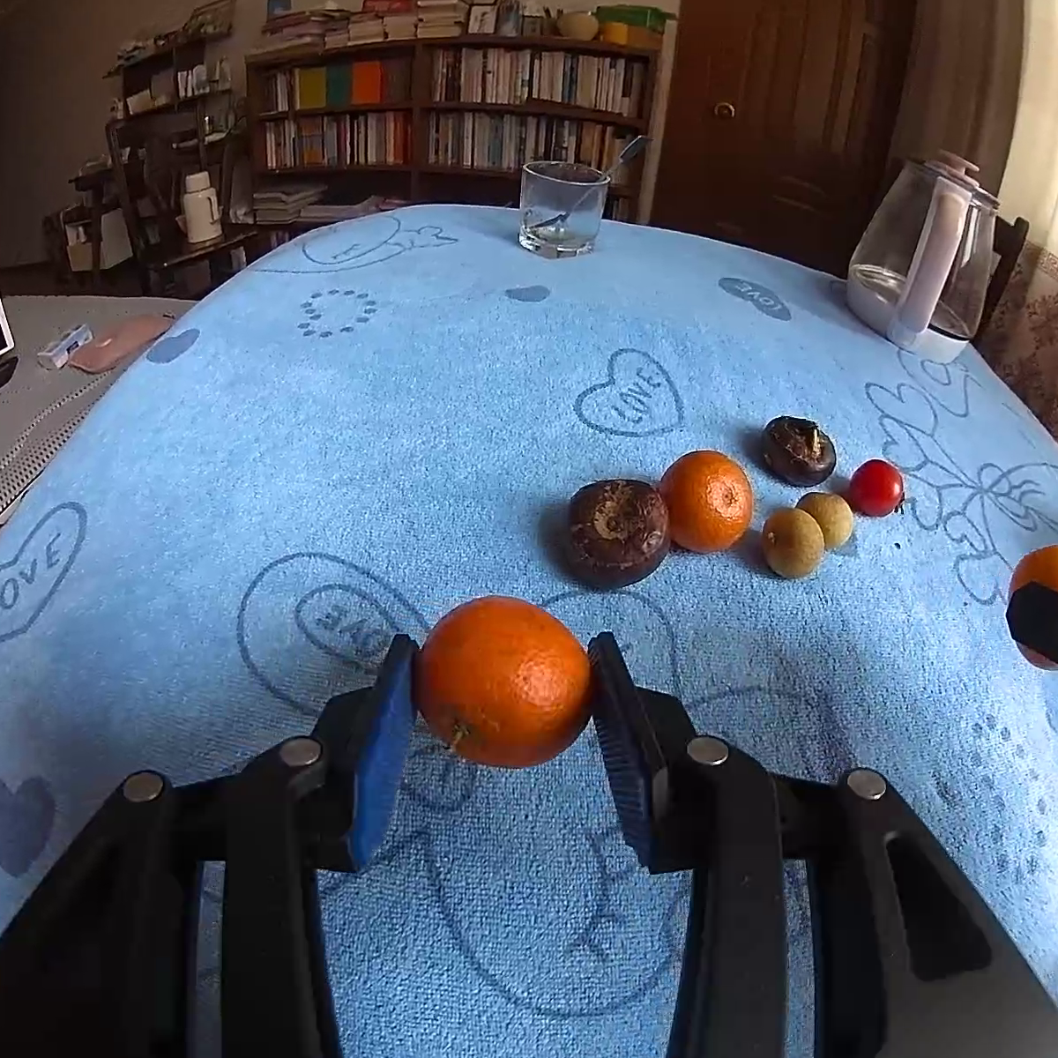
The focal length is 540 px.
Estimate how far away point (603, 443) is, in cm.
25.1
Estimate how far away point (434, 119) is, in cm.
161.5
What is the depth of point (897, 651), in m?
0.174
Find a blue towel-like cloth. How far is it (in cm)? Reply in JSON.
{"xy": [359, 443], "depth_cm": 23.6}
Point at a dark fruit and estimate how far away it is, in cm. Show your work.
Pixel: (619, 522)
Endpoints: (569, 533), (669, 533)
Size in the image = 669 - 569 = 100 px
Physical size ≈ 3.6 cm
Distance from the camera = focal length × physical size / size in the image = 540 × 3.6 / 100 = 19.4 cm
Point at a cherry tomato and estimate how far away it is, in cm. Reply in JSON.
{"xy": [878, 487], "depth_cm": 22.1}
